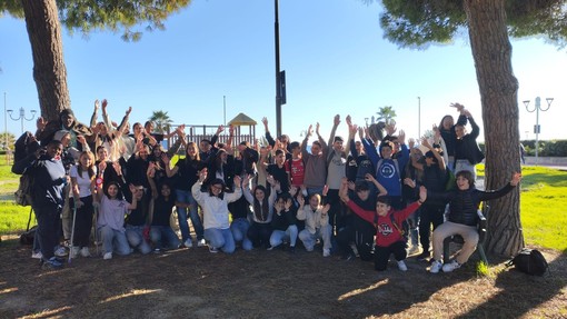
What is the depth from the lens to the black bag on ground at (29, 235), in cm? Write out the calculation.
Opposite edges: (32, 227), (32, 244)
Physical size across the view: about 29.2 cm
Size in pixels = 244 - 227 = 17 px
Focal length: about 380 px
Distance = focal length * physical size / size in pixels = 380 * 29.2 / 17 = 652.7 cm
